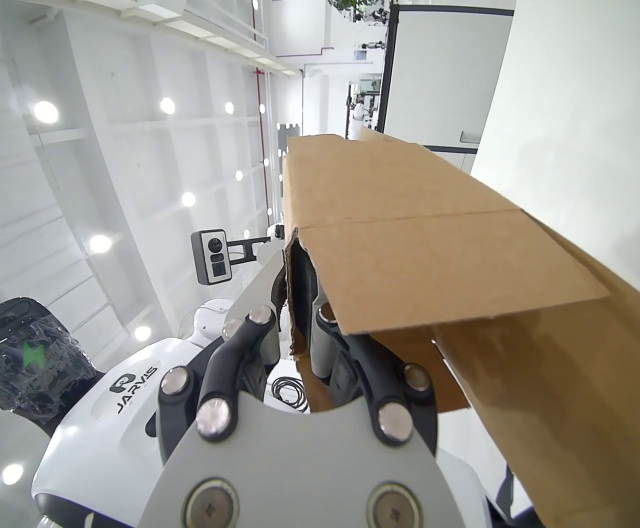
Tell me the distance from the viewpoint to pixel 51,176. Use m. Just the number.
3.14
Tell me the distance from the viewpoint to pixel 60,456. Use m. Just the number.
0.29
Tell me the distance from the viewpoint to pixel 197,115. Use m. Just the number.
5.14
Tell me the distance from the viewpoint to pixel 78,70. Use m. Just the number.
3.08
Tell me the distance from the viewpoint to pixel 451,40. Use m. Just the number.
0.61
Tell me the distance from the viewpoint to pixel 334,123. Use m. Just the number.
6.85
